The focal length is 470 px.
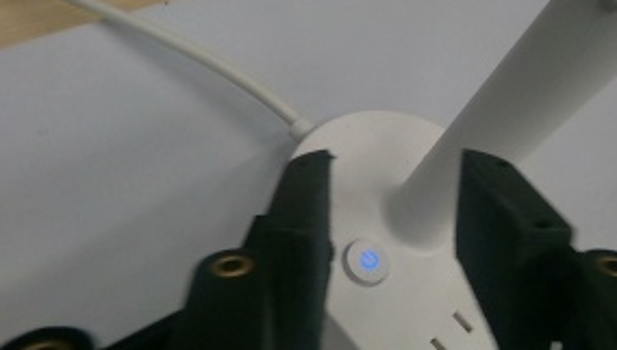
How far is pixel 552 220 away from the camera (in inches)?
2.84

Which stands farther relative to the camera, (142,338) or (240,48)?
(240,48)

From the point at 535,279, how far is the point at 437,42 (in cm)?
23.6

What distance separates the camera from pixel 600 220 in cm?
23.8

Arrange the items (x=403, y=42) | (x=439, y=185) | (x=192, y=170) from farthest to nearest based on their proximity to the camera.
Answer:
(x=403, y=42) → (x=192, y=170) → (x=439, y=185)

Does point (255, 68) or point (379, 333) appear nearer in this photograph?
point (379, 333)

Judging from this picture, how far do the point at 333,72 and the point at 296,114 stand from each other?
0.173 feet

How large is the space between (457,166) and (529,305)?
0.171 feet

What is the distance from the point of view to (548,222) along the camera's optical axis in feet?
0.236

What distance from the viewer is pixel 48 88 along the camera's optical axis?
20.2 cm

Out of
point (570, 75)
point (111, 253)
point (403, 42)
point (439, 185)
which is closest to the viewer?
point (570, 75)

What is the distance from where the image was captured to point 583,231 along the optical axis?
0.232 metres

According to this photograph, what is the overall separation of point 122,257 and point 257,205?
0.173ft

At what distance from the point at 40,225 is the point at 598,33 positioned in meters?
0.178

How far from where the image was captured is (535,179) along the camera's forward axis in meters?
0.243

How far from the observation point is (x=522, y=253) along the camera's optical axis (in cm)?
7.1

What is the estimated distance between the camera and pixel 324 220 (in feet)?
0.285

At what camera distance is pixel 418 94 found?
0.255m

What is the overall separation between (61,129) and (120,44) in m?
0.052

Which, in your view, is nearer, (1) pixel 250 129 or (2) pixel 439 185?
(2) pixel 439 185

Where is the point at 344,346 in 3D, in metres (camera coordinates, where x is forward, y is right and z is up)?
(0.152, 0.012, -0.055)

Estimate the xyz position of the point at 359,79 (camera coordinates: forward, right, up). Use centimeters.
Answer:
(25.0, 2.8, 5.1)

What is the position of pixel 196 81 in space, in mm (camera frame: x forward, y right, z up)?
(222, -51, 43)
